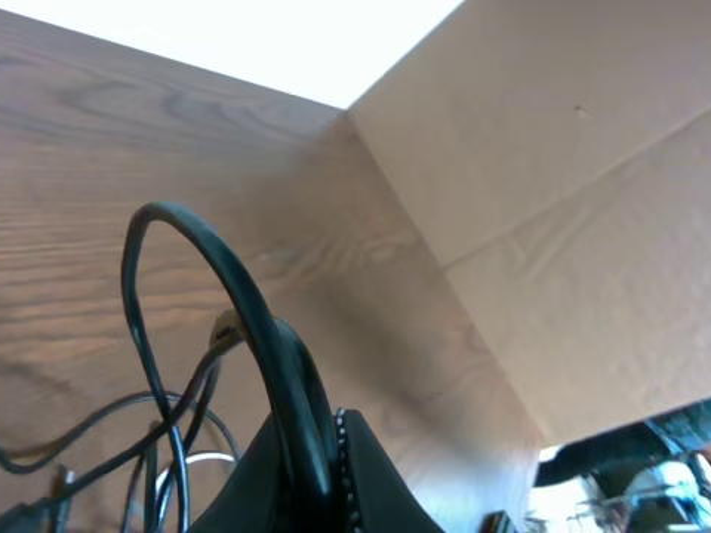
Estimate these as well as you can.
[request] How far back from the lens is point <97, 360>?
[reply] The photo places point <97, 360> at a depth of 13.2 inches.
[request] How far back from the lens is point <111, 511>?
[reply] The photo places point <111, 511> at a depth of 11.6 inches.
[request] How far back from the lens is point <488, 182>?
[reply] The photo places point <488, 182> at a depth of 37.6 inches.
